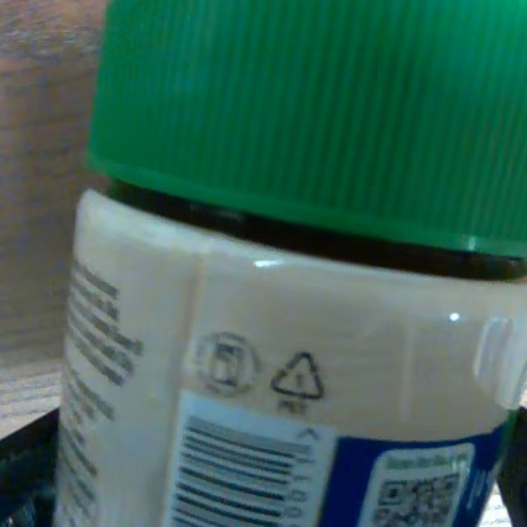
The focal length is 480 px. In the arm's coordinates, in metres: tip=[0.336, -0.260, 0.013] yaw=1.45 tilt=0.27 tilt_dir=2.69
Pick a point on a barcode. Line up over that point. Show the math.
Barcode: at (242, 469)
Spot straight below the gripper: (276, 385)
Error right in the image ≈ -0.007 m
Error up in the image ≈ 0.017 m, ignoring height (the point only appears below the landing spot because of the viewpoint)
Image right, in the arm's axes = (cos(yaw), sin(yaw)) = (cos(1.45), sin(1.45)) = (0.121, 0.993)
Image up, in the arm's axes = (-sin(yaw), cos(yaw)) = (-0.993, 0.121)
Move = error right × image right + error up × image up = -0.007 × (0.121, 0.993) + 0.017 × (-0.993, 0.121) = (-0.018, -0.005) m
Target = tip + move = (0.336, -0.260) + (-0.018, -0.005) = (0.318, -0.265) m
Length of the move = √((-0.018)² + (-0.005)²) = 0.019 m
Lined up before moving (within 0.02 m)? 0.019 < 0.02, so yes
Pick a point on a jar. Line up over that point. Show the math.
Jar: at (299, 368)
Spot straight below the gripper: (276, 385)
Error right in the image ≈ -0.001 m
Error up in the image ≈ 0.030 m
Image right, in the arm's axes = (cos(yaw), sin(yaw)) = (cos(1.45), sin(1.45)) = (0.121, 0.993)
Image up, in the arm's axes = (-sin(yaw), cos(yaw)) = (-0.993, 0.121)
Move = error right × image right + error up × image up = -0.001 × (0.121, 0.993) + 0.030 × (-0.993, 0.121) = (-0.030, 0.003) m
Target = tip + move = (0.336, -0.260) + (-0.030, 0.003) = (0.306, -0.257) m
Length of the move = √((-0.030)² + 0.003²) = 0.030 m
Lined up before moving (within 0.02 m)? 0.030 ≥ 0.02, so no
